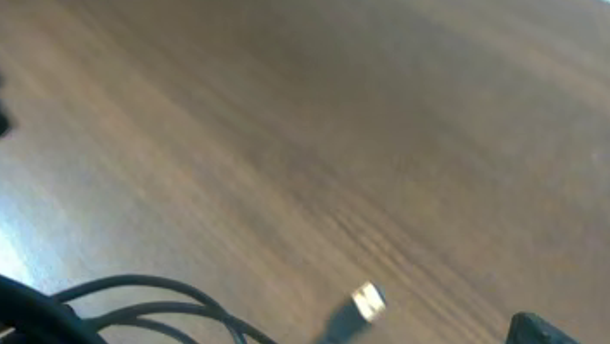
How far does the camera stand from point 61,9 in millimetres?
725

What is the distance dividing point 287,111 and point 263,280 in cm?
18.7

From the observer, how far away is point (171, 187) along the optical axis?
0.568 m

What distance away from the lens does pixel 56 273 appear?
533 mm

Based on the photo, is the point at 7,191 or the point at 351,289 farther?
the point at 7,191

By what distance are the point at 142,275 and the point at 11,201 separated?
17.8cm

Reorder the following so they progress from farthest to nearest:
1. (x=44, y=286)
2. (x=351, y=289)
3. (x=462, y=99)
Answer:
(x=462, y=99), (x=44, y=286), (x=351, y=289)

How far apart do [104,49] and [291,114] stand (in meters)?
0.262

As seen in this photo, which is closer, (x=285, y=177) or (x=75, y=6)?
(x=285, y=177)

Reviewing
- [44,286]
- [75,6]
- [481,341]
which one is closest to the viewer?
[481,341]

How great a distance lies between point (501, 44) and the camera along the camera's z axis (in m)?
0.615

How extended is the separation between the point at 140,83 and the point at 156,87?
0.80 inches

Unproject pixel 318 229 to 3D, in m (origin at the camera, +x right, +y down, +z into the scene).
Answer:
(0.013, 0.052, 0.527)

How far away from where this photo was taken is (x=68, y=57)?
0.676 m

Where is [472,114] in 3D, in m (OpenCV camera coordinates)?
(0.171, -0.059, 0.573)

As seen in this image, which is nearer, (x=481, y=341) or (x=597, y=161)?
(x=481, y=341)

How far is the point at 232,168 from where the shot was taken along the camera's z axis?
1.873 ft

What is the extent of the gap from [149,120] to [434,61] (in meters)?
0.321

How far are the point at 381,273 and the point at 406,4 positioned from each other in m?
0.336

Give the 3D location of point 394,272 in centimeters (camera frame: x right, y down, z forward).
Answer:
(7.8, 8.7, 50.0)

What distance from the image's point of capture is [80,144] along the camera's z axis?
607 mm

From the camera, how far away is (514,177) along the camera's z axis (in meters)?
0.532

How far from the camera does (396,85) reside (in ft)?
1.972
